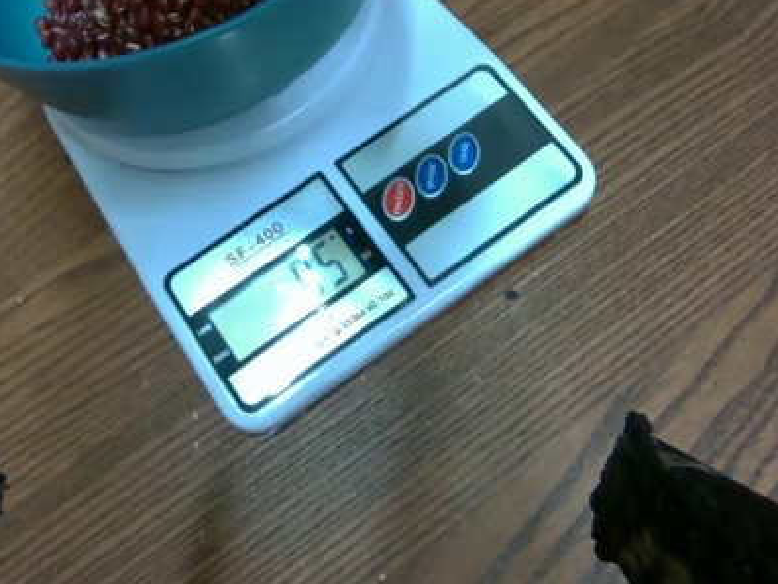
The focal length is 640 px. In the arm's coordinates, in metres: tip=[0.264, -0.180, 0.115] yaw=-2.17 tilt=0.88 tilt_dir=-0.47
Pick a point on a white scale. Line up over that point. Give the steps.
White scale: at (315, 217)
Spot straight below the gripper: (364, 494)
Error right in the picture: about -0.013 m
Error up in the picture: about 0.089 m
Picture right, in the arm's axes = (cos(yaw), sin(yaw)) = (cos(-2.17), sin(-2.17)) = (-0.564, -0.826)
Picture up, in the arm's axes = (-sin(yaw), cos(yaw)) = (0.826, -0.564)
Move = error right * picture right + error up * picture up = -0.013 * (-0.564, -0.826) + 0.089 * (0.826, -0.564) = (0.081, -0.039) m
New position = tip + move = (0.264, -0.180) + (0.081, -0.039) = (0.345, -0.219) m
Length of the move = sqrt(0.081^2 + (-0.039)^2) = 0.090 m
Lined up before the move (within 0.02 m)? 0.090 >= 0.02, so no
